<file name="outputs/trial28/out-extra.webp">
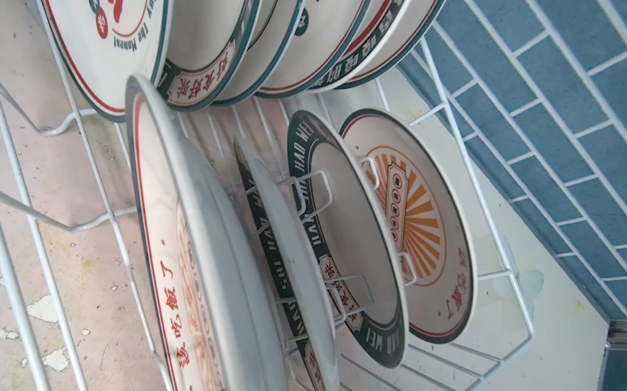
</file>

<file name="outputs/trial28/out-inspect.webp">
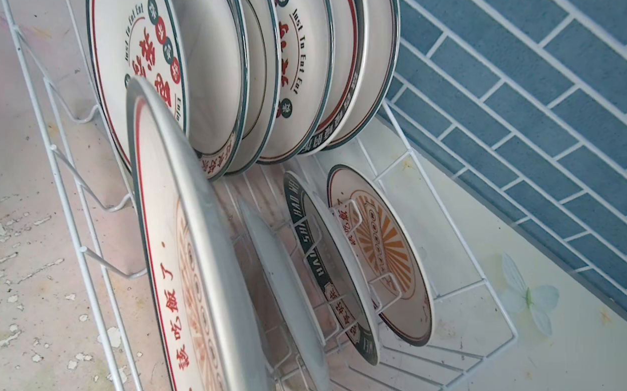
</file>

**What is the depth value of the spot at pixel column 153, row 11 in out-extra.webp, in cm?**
roughly 17.1 centimeters

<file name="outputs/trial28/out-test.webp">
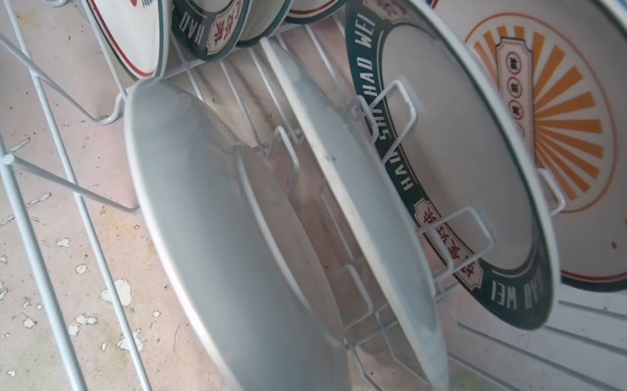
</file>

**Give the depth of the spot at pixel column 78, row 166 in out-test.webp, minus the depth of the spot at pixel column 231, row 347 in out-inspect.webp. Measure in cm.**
18.1 centimeters

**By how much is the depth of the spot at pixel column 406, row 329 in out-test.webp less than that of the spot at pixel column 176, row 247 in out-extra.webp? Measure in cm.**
5.7 centimeters

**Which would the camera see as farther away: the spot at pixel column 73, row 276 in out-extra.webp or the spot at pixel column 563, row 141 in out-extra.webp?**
the spot at pixel column 563, row 141 in out-extra.webp

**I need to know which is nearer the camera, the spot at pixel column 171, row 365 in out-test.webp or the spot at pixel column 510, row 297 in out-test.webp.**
the spot at pixel column 510, row 297 in out-test.webp

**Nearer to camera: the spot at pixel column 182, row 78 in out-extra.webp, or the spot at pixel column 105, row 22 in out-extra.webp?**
the spot at pixel column 105, row 22 in out-extra.webp

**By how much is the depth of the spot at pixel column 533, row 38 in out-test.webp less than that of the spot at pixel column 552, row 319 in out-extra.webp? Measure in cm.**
33.2 centimeters

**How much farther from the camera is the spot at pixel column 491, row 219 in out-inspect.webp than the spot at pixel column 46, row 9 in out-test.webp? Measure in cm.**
28.1 centimeters

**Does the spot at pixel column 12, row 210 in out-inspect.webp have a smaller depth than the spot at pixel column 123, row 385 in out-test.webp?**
no

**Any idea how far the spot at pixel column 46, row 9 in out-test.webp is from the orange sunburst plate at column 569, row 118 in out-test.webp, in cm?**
roughly 37.9 centimeters

